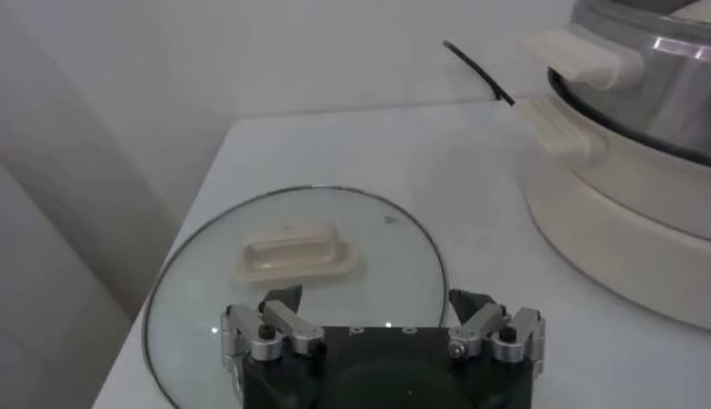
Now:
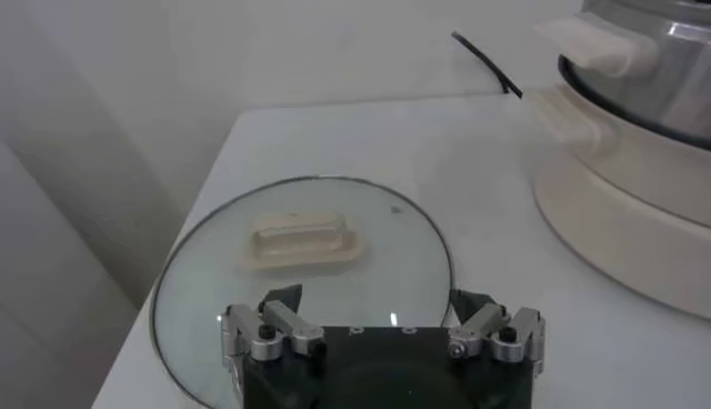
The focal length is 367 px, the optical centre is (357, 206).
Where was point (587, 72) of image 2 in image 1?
[575, 85]
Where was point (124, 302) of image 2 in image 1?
[118, 315]
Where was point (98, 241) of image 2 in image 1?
[91, 252]
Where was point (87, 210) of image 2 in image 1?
[79, 221]
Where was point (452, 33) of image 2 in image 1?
[444, 42]
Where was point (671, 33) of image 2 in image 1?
[656, 47]
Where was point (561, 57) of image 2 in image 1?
[550, 69]
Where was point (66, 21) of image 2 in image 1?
[57, 33]
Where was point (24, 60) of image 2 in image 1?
[15, 72]
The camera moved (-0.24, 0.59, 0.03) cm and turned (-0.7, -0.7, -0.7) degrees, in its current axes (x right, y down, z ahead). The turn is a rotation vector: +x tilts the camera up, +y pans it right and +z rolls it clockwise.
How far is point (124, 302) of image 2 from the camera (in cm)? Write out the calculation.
In image 1: (118, 315)
Lens distortion: small
Without the rotation = (118, 315) rotated by (0.7, 0.7, 0.7) degrees = (124, 306)
Parallax in y = 306 − 302 = 4 px, too small to triangulate
Depth ≈ 70.6 cm
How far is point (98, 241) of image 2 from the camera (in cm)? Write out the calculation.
In image 1: (91, 252)
Lens distortion: small
Without the rotation = (91, 252) rotated by (0.7, 0.7, 0.7) degrees = (98, 244)
Parallax in y = 244 − 241 = 3 px, too small to triangulate
Depth ≈ 76.6 cm
